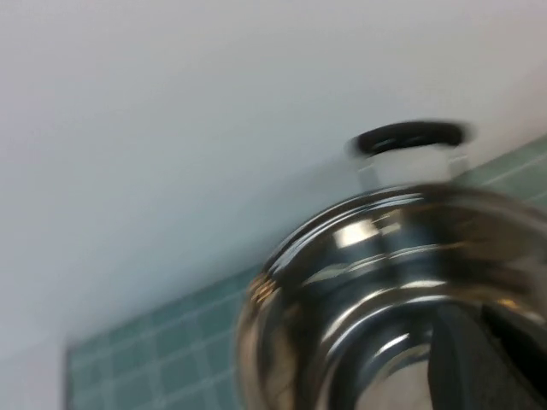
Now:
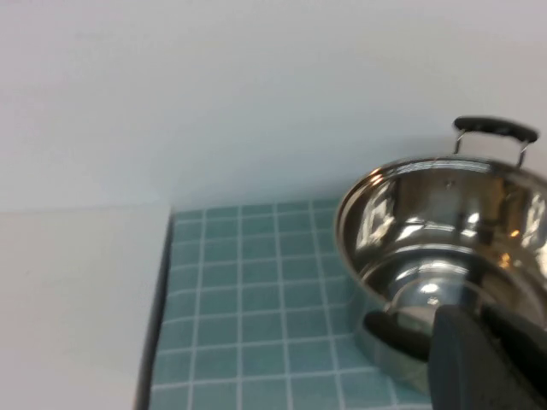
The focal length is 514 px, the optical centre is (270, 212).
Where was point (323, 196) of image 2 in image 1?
[244, 267]
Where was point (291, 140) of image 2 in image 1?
[174, 223]
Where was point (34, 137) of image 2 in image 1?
out of view
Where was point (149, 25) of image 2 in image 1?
out of view
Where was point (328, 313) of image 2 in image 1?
out of view
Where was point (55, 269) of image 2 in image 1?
out of view
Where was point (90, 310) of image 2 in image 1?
out of view
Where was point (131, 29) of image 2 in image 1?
out of view
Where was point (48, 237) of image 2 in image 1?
out of view
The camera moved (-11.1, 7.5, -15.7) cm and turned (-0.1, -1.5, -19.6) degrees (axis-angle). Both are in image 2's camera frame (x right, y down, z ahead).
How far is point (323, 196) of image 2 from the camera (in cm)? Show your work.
Match in image 1: (244, 267)
Lens distortion: small
With the camera's turn undone = (244, 267) rotated by (0.1, 1.5, 19.6) degrees = (240, 256)
Disparity in x = 240 − 323 = -83 px
Pixels from centre = 240 − 270 = -30 px
Depth = (focal length × move right − pixels from centre × move ahead) / disparity = (514 × (-11.1) − (-30) × (-15.7)) / (-83) = (-5705.4 − 471) / (-83) = -6176.4 / (-83) = 74.4 cm
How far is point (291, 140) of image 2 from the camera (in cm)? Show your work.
Match in image 1: (174, 223)
Lens distortion: small
With the camera's turn undone = (174, 223) rotated by (0.1, 1.5, 19.6) degrees = (190, 192)
Disparity in x = 190 − 291 = -101 px
Pixels from centre = 190 − 270 = -80 px
Depth = (focal length × move right − pixels from centre × move ahead) / disparity = (514 × (-11.1) − (-80) × (-15.7)) / (-101) = (-5705.4 − 1256) / (-101) = -6961.4 / (-101) = 68.9 cm
